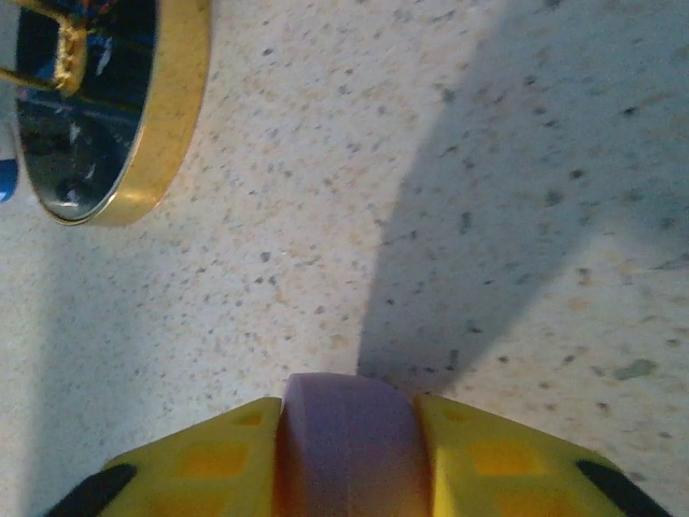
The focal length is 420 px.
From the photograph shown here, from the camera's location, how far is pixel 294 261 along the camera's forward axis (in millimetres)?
139

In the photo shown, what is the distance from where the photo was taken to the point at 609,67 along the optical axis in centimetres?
8.4

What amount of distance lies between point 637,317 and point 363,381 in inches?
2.24

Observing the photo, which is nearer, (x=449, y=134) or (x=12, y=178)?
(x=449, y=134)

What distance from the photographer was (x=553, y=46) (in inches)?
3.55

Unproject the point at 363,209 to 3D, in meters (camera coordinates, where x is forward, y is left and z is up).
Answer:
(0.122, -0.005, 0.015)

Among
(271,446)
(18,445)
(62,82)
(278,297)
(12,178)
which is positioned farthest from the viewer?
(18,445)

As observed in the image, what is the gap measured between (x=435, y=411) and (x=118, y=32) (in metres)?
0.180

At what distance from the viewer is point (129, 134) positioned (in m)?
0.162

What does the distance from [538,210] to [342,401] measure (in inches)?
2.33

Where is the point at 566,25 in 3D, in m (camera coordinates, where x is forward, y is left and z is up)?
(0.089, -0.047, 0.051)

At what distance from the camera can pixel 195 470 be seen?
2.81 inches

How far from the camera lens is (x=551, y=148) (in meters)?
0.091

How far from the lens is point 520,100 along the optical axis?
0.095m

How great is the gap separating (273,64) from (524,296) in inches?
4.31

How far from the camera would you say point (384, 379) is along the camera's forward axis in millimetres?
119

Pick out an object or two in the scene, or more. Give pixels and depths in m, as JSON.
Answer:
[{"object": "case", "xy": [347, 442], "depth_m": 0.077}]

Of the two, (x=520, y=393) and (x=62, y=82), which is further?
(x=62, y=82)
